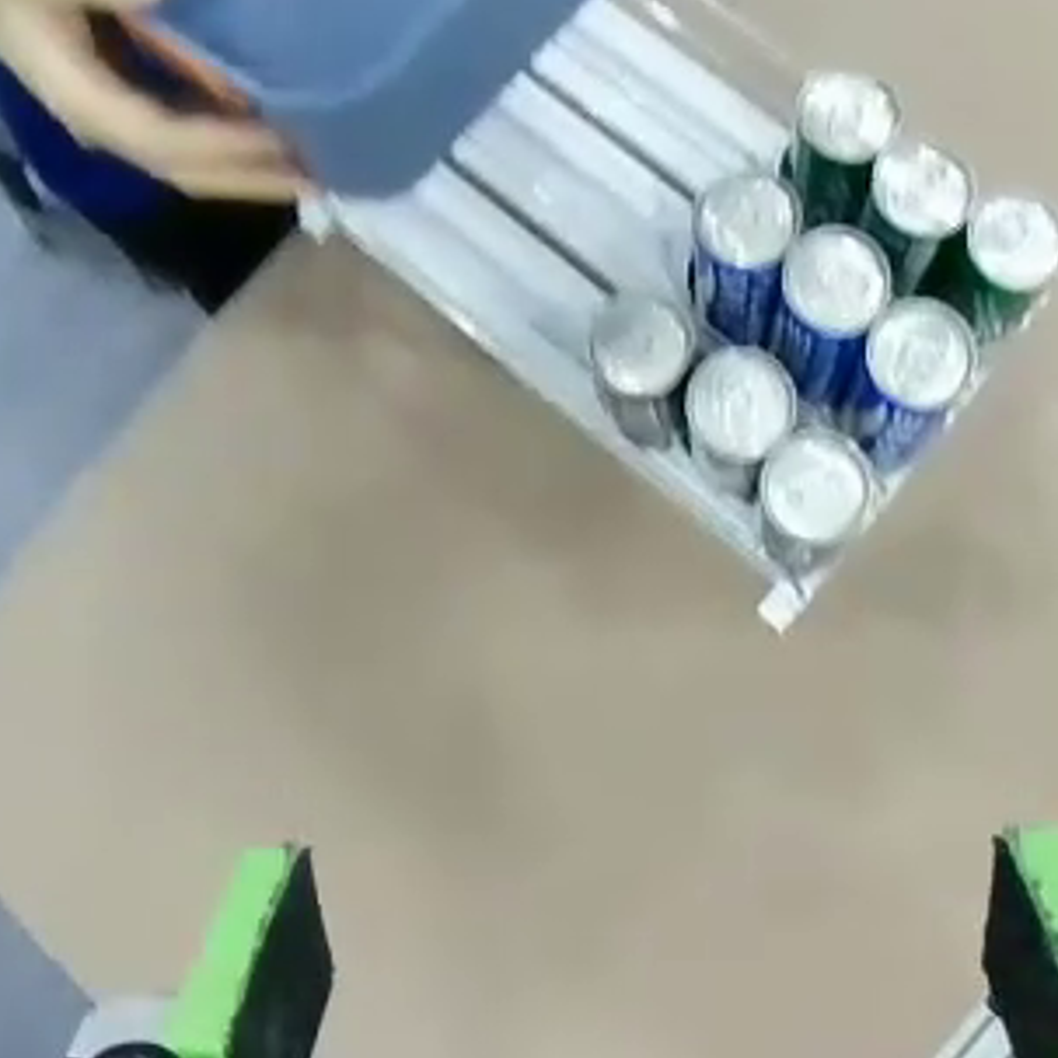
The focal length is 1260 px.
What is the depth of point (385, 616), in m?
0.699
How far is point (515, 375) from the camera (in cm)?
72.3
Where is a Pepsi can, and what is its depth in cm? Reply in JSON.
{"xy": [748, 214], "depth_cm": 58.9}
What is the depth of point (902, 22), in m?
0.761
